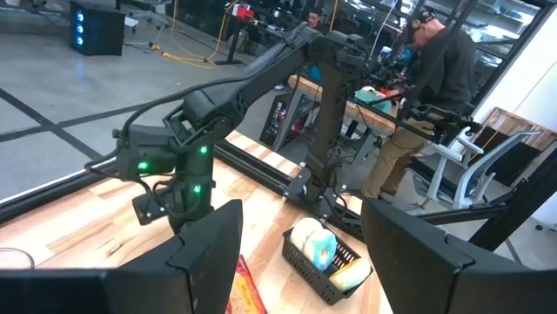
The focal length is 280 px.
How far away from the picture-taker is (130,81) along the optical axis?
3.117 m

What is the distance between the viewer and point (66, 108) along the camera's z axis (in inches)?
89.64

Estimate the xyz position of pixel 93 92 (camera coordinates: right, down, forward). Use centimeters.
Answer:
(-177.0, -64.2, 264.6)

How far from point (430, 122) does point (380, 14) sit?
8.464 ft

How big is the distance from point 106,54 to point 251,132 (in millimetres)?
2118

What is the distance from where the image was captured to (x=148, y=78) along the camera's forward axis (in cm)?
336.4

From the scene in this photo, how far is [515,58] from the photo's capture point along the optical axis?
11.132 feet

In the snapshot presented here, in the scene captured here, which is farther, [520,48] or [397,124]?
[520,48]

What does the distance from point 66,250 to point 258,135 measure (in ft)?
8.761

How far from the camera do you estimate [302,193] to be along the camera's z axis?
2.382 feet

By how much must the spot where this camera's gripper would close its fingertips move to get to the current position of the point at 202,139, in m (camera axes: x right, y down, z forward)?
(-0.116, -0.047, 0.274)

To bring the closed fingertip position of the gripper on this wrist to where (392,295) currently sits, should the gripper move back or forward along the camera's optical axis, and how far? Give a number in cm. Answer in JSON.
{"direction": "back", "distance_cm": 2.5}

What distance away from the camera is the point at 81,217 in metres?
0.469

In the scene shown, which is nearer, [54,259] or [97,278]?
[97,278]

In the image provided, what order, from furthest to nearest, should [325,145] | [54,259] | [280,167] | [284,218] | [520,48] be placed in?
[520,48], [280,167], [284,218], [325,145], [54,259]

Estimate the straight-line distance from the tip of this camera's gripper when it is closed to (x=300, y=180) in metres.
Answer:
0.661

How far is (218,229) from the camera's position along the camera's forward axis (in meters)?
0.076

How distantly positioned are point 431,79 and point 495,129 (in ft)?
8.885

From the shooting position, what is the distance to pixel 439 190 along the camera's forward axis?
2.222m

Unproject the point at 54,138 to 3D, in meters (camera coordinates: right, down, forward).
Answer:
(-1.566, -0.149, 1.931)

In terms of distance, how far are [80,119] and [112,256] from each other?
7.466 feet

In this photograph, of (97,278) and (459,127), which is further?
(459,127)

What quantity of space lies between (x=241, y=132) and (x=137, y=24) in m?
3.385

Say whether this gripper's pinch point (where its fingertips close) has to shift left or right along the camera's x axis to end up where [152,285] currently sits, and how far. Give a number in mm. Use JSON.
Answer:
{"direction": "left", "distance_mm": 30}

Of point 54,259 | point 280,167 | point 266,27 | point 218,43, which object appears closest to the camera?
point 54,259

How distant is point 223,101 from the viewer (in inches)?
15.21

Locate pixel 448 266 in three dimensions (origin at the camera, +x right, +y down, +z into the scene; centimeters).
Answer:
(3.6, 2.3, 6.0)
